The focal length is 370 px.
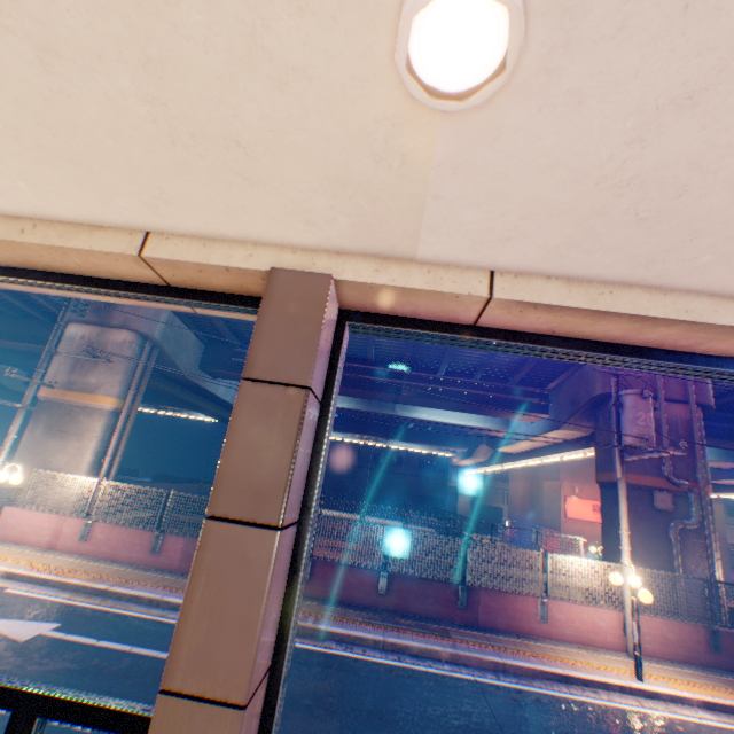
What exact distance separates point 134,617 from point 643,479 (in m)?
15.6

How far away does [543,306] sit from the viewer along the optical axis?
1749 millimetres

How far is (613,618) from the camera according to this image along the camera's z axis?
34.0 feet

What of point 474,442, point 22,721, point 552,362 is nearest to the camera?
point 22,721

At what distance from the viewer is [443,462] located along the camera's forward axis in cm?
5422

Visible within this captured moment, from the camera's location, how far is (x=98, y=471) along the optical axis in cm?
1396

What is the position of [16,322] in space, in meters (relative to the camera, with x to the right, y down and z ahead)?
(-19.14, -2.41, 20.05)

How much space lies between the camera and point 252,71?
3.46 ft

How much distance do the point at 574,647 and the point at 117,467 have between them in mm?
16477

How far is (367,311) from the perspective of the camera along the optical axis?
2.07 meters

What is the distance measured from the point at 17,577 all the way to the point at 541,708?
12.3 metres

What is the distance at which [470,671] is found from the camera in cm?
803

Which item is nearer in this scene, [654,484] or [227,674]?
[227,674]

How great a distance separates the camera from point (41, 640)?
665cm

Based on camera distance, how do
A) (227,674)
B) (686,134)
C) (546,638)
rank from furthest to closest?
(546,638) → (227,674) → (686,134)

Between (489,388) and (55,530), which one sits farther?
(489,388)

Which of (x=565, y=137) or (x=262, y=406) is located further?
(x=262, y=406)

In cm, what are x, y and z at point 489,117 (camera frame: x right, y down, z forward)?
(36, -73, 108)

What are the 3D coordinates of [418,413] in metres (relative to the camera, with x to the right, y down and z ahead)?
(3.26, 2.96, 23.42)

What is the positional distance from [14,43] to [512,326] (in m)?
2.16

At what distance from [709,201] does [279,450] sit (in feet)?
5.85

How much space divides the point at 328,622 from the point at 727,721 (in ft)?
28.2

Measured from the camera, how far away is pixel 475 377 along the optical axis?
59.7 ft
